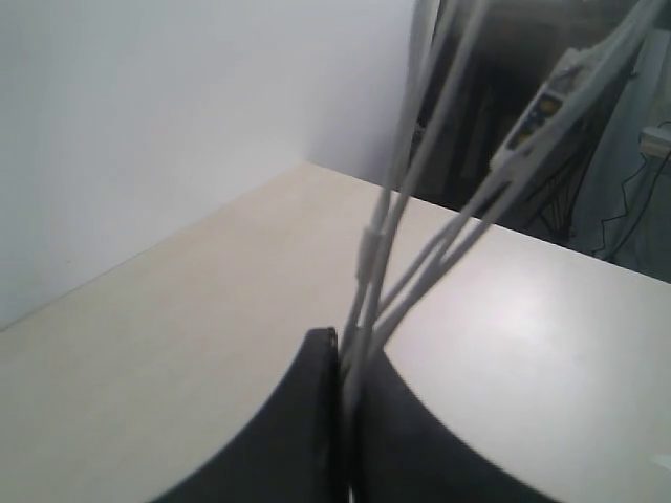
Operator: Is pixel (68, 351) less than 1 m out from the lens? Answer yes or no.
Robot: Yes
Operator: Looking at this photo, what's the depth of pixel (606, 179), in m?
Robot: 2.071 m
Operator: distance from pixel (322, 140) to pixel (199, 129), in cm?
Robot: 39.3 cm
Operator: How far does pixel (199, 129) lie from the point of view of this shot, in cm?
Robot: 75.3 cm
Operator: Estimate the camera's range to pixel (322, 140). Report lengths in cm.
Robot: 110.5 cm
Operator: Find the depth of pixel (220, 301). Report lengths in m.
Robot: 0.673 m
